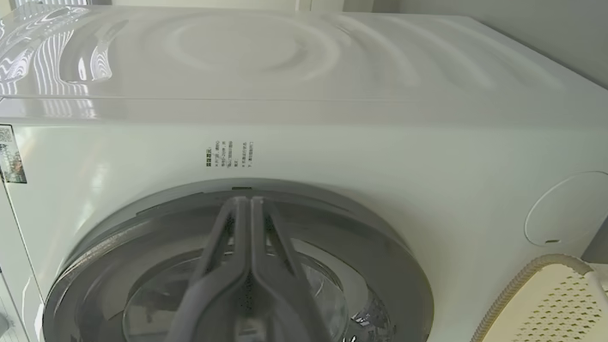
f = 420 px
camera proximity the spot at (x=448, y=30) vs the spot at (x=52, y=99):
The spot at (x=52, y=99).
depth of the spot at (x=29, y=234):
42 cm.
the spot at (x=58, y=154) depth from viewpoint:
37 cm.
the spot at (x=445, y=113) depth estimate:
46 cm.
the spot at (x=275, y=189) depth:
42 cm.
